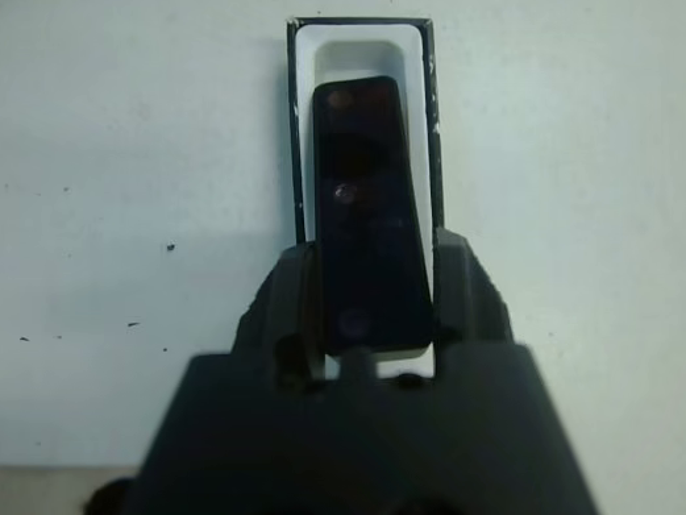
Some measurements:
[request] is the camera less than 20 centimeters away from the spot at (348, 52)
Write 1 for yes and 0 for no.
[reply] 1
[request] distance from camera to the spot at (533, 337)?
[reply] 14.6 centimeters
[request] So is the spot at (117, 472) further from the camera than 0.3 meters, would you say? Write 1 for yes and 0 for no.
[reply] 0
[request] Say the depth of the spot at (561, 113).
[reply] 15.0 centimeters
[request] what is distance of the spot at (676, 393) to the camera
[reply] 14.7 centimeters
